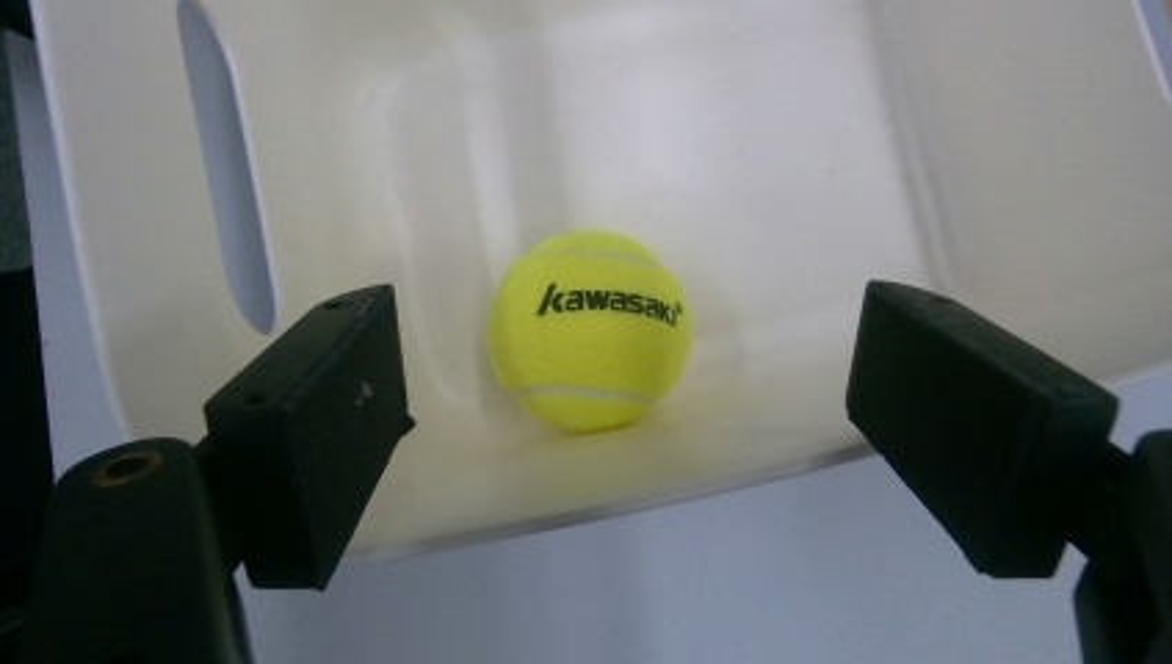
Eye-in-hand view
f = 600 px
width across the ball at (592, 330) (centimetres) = 6
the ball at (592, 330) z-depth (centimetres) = 18
